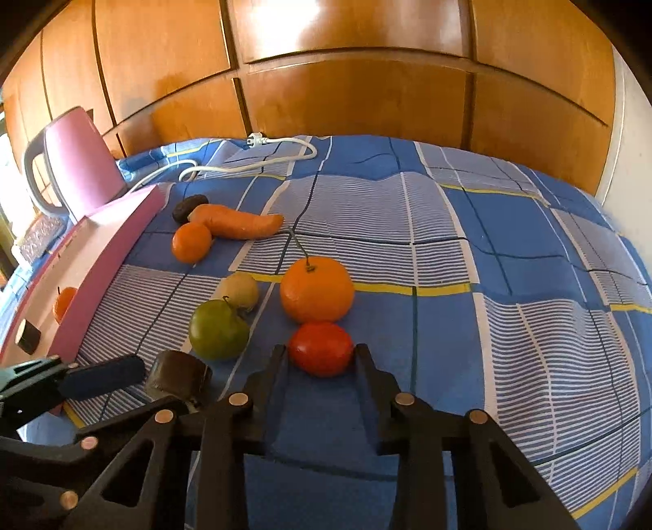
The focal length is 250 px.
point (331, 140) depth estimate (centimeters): 34.8
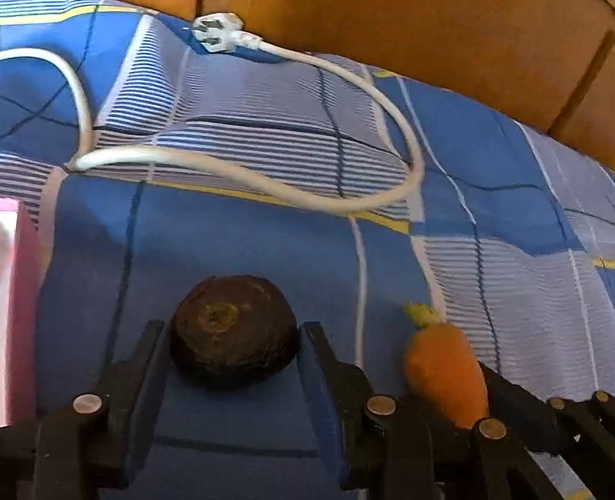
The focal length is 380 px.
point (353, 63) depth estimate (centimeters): 26.2
